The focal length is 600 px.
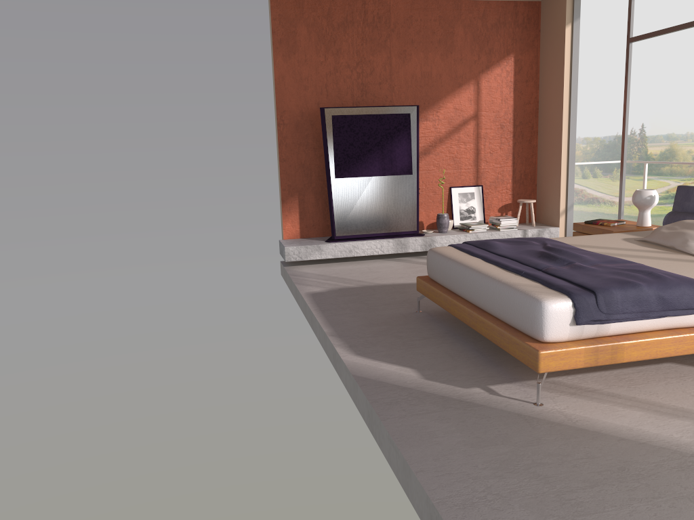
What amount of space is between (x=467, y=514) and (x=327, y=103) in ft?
19.3

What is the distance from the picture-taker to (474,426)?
3.03 metres

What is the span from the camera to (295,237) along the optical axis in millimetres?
7588

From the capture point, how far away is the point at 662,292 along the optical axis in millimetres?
3308

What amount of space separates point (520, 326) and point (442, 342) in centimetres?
92

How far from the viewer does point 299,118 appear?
24.1ft

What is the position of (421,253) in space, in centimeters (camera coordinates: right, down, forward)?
(96, -8, 776)

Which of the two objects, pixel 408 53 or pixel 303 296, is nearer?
pixel 303 296

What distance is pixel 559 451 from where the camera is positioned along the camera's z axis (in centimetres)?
275

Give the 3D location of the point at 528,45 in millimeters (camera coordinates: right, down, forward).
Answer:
(2364, -2796, 7809)

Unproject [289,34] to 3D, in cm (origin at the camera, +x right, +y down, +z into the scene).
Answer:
(-68, -268, 714)

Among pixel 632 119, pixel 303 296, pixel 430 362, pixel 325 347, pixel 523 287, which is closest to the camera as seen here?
pixel 523 287

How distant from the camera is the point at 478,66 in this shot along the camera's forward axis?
7.71m

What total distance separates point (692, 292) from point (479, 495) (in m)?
1.84

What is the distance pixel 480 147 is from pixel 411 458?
588 centimetres

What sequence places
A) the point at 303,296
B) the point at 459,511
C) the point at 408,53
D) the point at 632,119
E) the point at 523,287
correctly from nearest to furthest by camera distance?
the point at 459,511
the point at 523,287
the point at 303,296
the point at 408,53
the point at 632,119

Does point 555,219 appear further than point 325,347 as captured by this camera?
Yes

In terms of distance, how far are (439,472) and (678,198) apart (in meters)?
3.94

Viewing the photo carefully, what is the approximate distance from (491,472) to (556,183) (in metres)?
5.84

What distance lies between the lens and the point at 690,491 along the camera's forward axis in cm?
241

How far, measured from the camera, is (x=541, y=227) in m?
7.81

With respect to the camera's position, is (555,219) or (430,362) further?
(555,219)

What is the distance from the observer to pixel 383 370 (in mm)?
3822
